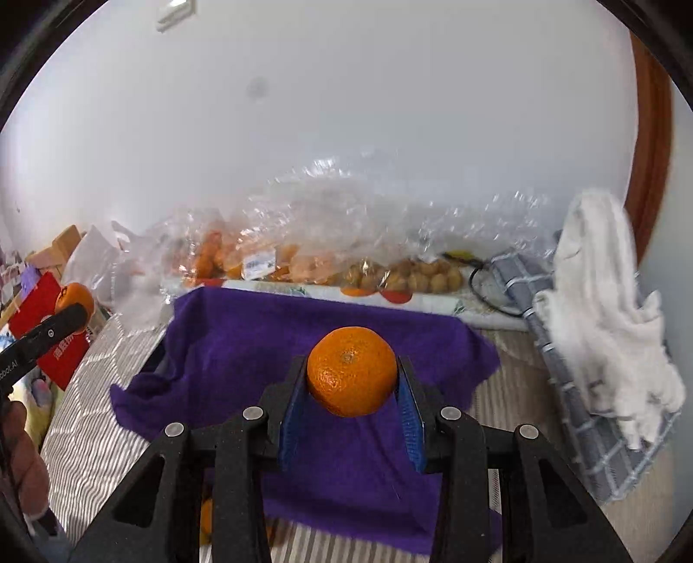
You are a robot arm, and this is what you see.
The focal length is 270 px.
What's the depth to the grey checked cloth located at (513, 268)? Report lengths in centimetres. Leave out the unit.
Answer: 26.5
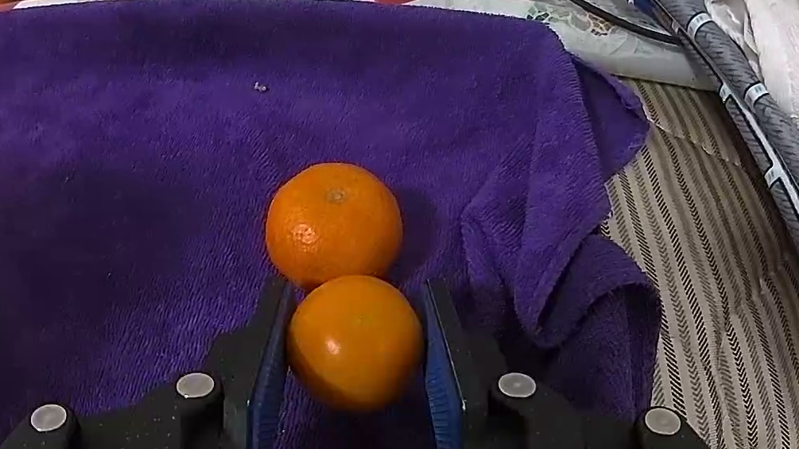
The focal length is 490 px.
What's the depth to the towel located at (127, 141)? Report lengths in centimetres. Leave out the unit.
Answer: 19.3
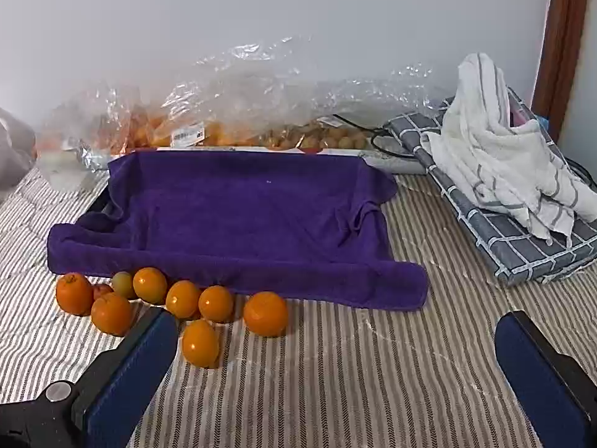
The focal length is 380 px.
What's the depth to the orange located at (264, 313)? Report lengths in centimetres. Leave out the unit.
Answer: 30.2
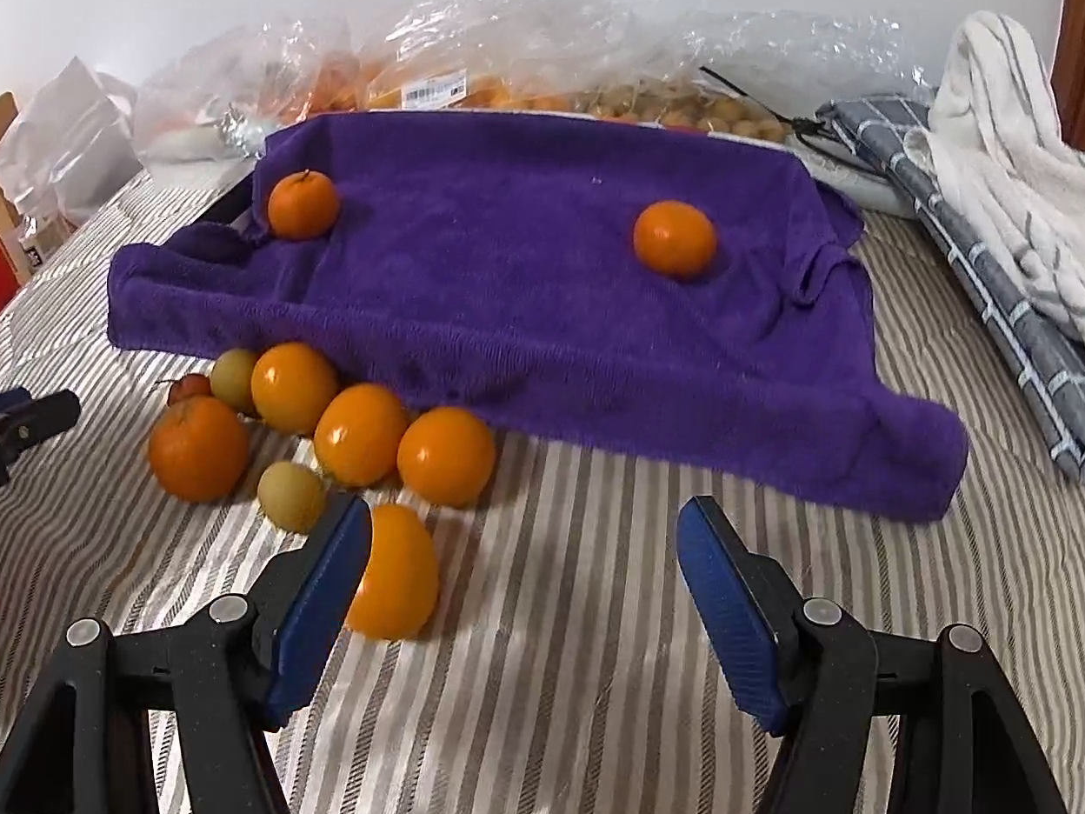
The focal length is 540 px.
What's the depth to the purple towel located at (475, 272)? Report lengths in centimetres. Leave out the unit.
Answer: 25.4
